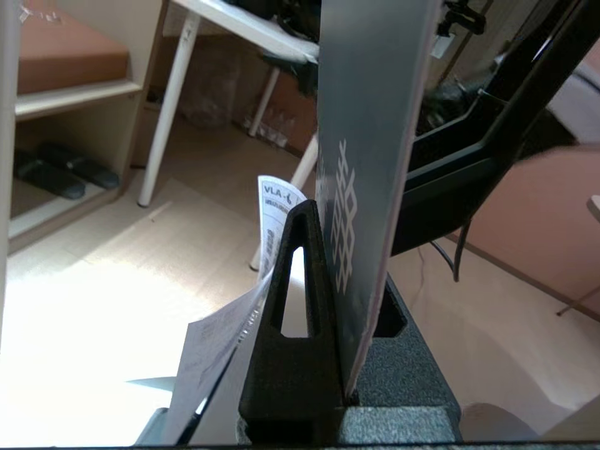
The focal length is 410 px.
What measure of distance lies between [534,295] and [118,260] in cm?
211.5

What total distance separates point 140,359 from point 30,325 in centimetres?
26.7

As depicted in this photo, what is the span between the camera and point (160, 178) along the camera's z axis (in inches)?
62.98

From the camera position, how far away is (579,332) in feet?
6.99

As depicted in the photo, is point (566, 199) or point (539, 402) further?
point (566, 199)

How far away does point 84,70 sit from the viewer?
1.02 meters

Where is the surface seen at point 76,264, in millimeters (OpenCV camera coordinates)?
(-630, 113, 1112)

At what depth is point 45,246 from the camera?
1107 millimetres

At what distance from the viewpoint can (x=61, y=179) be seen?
1.22 meters

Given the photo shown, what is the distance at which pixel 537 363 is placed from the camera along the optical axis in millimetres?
1734

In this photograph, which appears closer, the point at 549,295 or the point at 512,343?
the point at 512,343

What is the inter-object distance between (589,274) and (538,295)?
25.9 centimetres

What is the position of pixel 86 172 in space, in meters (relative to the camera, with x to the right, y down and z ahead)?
(-0.696, -0.169, 1.293)

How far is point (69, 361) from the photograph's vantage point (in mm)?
901

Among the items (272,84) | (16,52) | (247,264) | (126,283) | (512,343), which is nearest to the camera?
(16,52)

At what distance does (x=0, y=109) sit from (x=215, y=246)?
955 mm

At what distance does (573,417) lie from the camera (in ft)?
3.63
